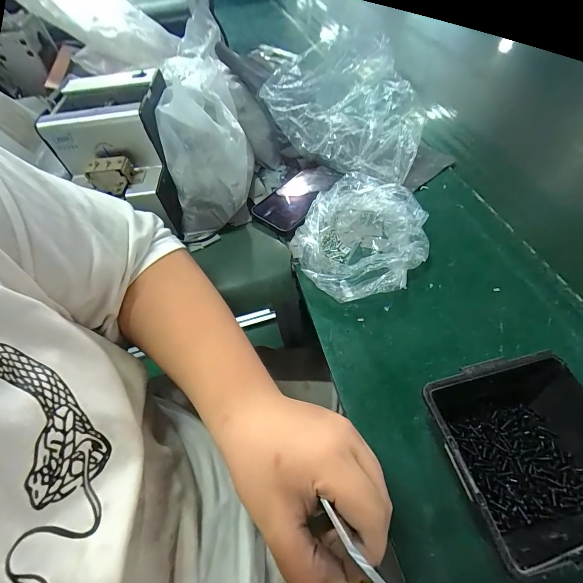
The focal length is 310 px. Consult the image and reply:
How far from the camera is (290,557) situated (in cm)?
16.4

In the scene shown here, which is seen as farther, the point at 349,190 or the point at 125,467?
the point at 349,190

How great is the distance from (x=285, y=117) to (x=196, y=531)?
52.8cm

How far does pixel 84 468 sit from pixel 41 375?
62mm

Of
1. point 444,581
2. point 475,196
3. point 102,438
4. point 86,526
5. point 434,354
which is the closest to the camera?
point 86,526

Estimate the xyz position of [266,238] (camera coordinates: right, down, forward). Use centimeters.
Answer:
(-3.4, -7.3, 41.6)

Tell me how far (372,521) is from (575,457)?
205 mm

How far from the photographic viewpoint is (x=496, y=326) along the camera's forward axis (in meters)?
0.33

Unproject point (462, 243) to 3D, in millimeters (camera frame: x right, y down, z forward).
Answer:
(217, -61, 387)

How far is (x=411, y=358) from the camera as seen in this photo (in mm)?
315

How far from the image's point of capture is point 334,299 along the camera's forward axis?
0.36 m

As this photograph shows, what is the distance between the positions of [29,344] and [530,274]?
463mm

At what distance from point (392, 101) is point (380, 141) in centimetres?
6.0

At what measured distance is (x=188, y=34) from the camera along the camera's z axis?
0.56 m

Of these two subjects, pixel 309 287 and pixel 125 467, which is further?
pixel 309 287

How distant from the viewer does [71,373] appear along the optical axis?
19.6cm

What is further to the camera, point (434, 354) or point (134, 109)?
point (134, 109)

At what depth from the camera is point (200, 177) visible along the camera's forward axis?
37.3 cm

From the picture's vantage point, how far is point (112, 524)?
18.0 centimetres

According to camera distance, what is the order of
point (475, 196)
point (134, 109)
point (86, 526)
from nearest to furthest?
point (86, 526) < point (134, 109) < point (475, 196)

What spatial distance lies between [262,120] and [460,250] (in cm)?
35.4

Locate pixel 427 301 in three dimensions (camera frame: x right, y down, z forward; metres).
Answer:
(0.156, 0.012, 0.348)

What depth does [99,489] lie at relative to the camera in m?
0.19
